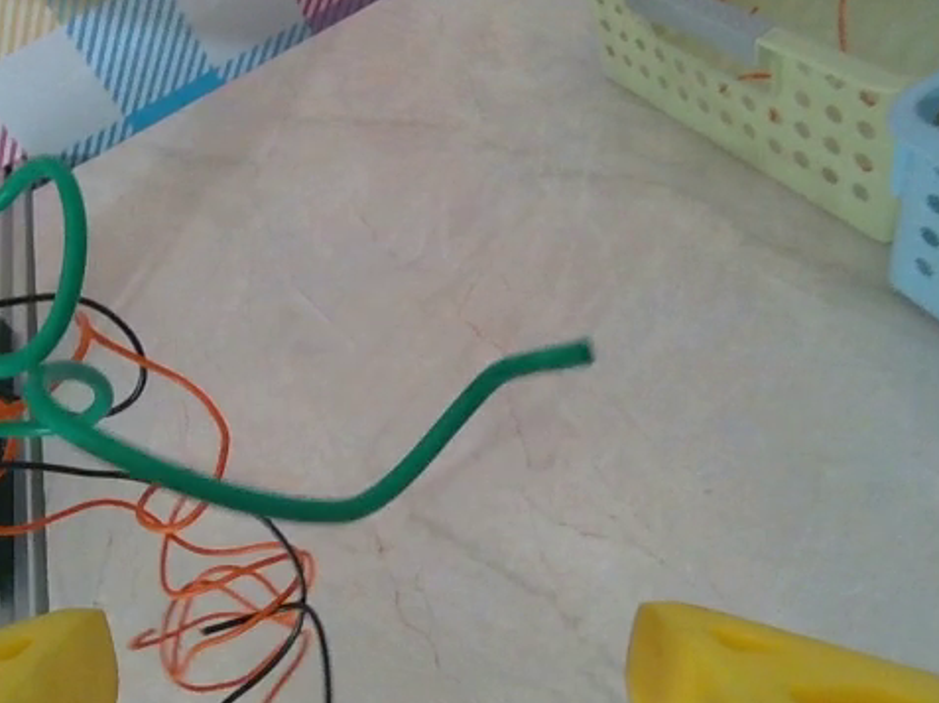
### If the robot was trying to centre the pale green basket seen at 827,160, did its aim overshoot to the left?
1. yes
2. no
1. yes

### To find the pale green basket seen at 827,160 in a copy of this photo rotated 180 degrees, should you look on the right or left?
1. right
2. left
2. left

